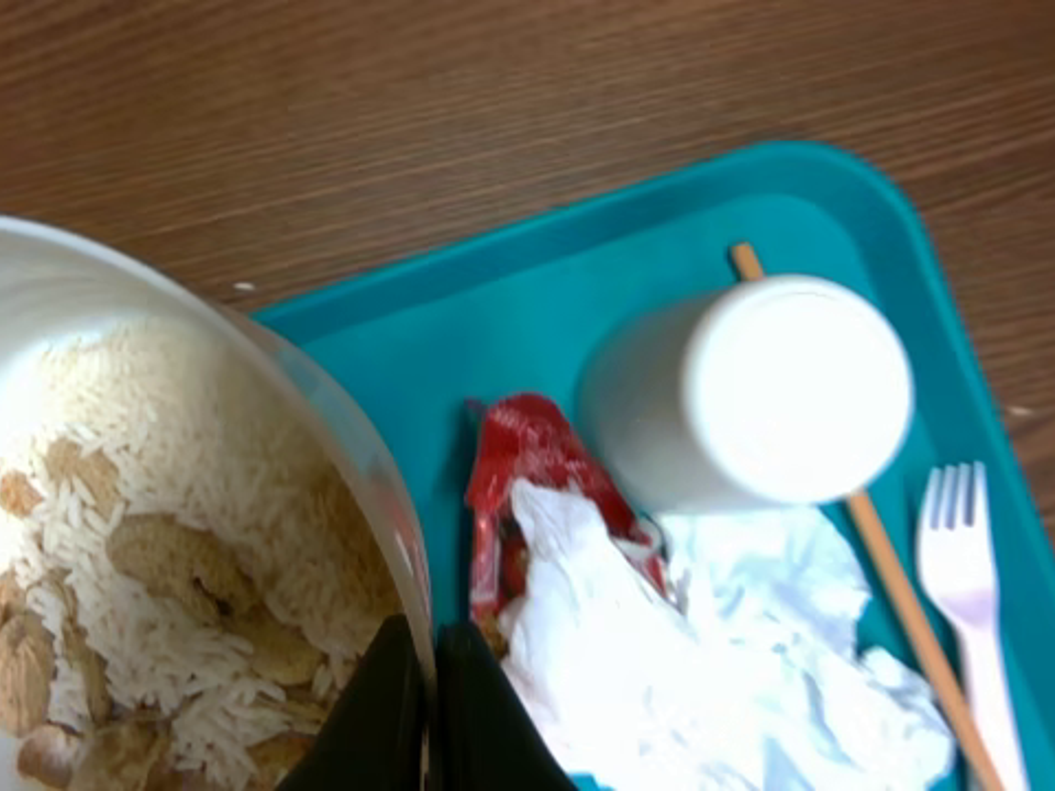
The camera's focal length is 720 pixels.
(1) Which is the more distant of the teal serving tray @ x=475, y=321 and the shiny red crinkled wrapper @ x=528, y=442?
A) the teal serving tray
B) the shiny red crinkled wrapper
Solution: A
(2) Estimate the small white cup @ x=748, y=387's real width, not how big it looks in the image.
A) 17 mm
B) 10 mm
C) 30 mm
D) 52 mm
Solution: D
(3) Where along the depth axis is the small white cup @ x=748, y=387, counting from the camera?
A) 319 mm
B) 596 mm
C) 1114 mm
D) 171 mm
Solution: D
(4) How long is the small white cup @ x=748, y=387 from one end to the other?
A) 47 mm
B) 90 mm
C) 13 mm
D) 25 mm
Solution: B
